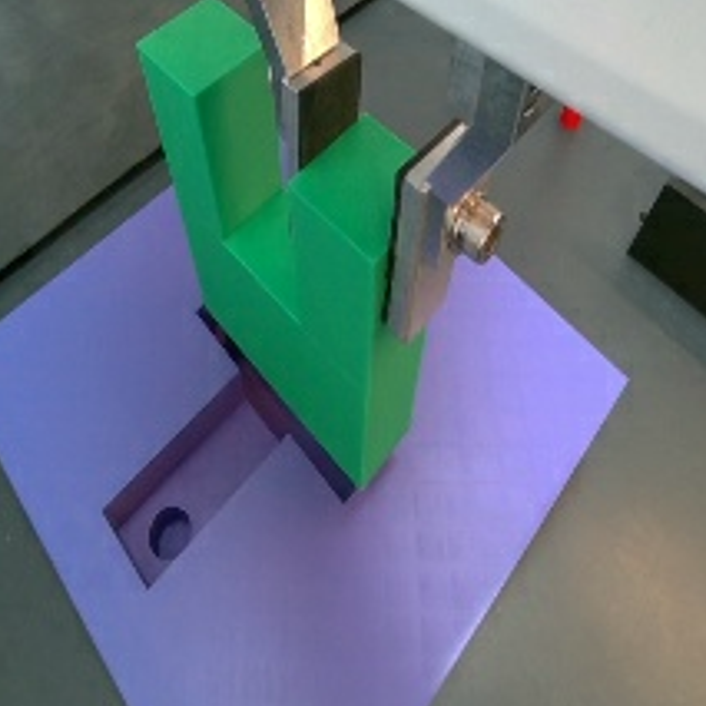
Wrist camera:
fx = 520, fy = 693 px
what depth is the spot at 425,31 at
(in inches) Number only. Answer: 17.9
what depth is the spot at 555,558 at
(in inches) Number only. Answer: 10.6
what depth is the spot at 522,541 at
(in inches) Number only. Answer: 8.5
what depth is the spot at 120,495 at
(in inches) Number only. Answer: 8.5
what depth is the spot at 21,386 at
(in inches) Number only. Answer: 9.1
what depth is the spot at 362,495 at
(in inches) Number only. Answer: 8.7
What is the distance between the camera and the spot at 193,525, in inches? Number only. Answer: 9.1
Let me check the distance from the spot at 193,525 to the spot at 120,495. (in inches) Number only. Answer: 1.3
